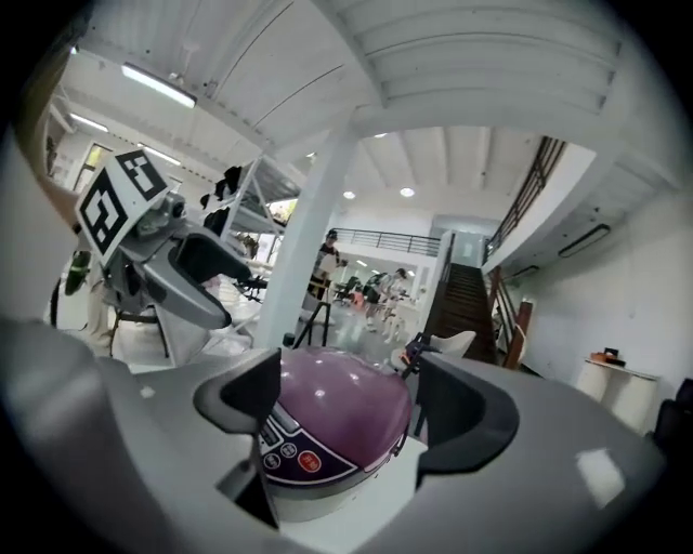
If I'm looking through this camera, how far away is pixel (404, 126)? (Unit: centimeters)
111.1
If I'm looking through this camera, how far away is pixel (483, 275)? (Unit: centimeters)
412.0
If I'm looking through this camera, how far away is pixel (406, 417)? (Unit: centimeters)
22.0
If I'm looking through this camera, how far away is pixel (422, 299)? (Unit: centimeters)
275.6
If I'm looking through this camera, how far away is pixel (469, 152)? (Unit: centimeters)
329.6
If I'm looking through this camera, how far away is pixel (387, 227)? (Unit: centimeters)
642.1
